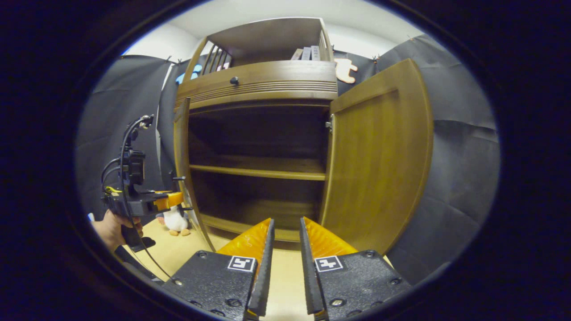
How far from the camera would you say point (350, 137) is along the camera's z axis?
0.246 meters

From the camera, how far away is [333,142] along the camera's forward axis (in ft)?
1.121

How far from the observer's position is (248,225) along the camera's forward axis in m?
0.545

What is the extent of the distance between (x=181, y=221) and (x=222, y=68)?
0.983 m

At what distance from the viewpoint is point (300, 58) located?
0.527 m

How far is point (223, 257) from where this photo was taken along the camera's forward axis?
0.211ft

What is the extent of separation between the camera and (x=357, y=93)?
0.629 ft

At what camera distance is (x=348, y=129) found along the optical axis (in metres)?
0.255

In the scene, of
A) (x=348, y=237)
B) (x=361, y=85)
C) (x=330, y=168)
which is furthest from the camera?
(x=330, y=168)

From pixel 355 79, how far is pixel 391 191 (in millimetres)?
1202

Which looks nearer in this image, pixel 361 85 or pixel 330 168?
pixel 361 85

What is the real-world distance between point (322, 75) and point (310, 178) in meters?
0.333

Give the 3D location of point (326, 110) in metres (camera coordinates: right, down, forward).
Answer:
(0.123, -0.187, 0.406)

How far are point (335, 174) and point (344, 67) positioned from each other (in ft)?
3.765

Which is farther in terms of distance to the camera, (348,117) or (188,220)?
(188,220)

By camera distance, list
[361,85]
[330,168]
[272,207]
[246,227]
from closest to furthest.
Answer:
[361,85] < [330,168] < [246,227] < [272,207]

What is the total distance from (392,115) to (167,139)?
1128 millimetres

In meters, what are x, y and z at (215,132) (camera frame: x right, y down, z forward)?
(-0.394, -0.198, 0.716)

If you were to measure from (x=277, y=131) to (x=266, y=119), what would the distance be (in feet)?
0.303

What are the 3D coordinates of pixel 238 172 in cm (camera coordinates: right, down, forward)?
(-14.2, 2.9, 41.3)

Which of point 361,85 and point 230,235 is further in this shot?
point 230,235

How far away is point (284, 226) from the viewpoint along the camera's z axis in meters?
0.555

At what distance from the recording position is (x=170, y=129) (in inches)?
28.27
